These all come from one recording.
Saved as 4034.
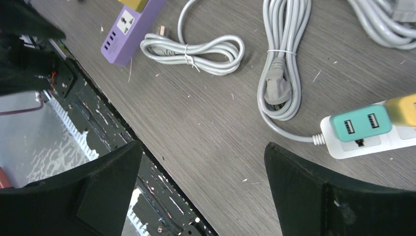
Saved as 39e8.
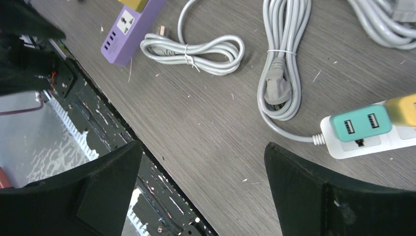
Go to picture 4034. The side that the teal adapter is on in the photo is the right.
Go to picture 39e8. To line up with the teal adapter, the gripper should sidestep right.
